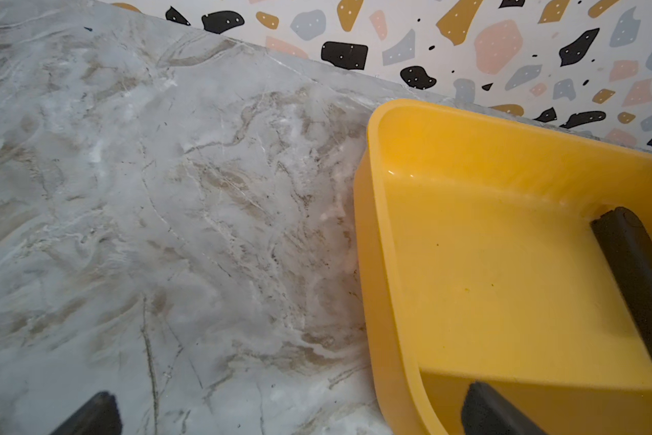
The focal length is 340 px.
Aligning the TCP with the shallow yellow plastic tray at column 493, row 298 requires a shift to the right.
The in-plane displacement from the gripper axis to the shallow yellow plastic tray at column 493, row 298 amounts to 169 mm right and 97 mm down.
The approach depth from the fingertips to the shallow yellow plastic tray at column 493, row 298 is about 157 mm.
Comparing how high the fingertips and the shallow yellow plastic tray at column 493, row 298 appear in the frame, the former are lower.
